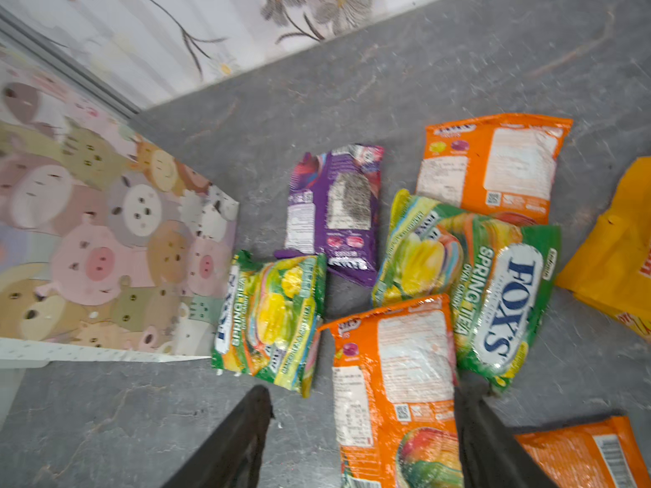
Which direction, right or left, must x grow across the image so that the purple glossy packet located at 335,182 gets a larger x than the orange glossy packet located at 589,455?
Left.
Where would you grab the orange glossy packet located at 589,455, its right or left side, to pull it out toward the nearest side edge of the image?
Right.
